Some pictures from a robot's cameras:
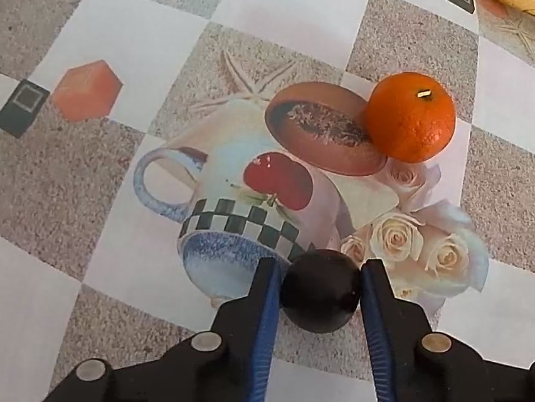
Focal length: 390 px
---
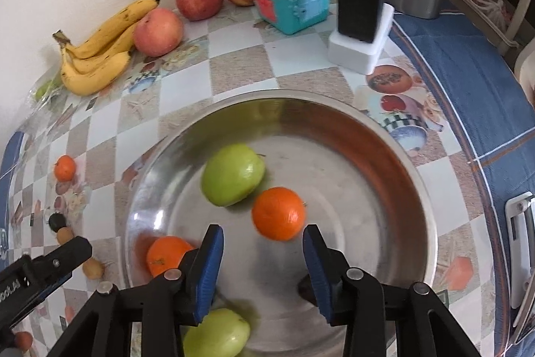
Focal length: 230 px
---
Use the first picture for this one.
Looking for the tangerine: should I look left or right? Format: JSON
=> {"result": "right"}
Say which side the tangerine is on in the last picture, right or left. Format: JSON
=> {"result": "left"}
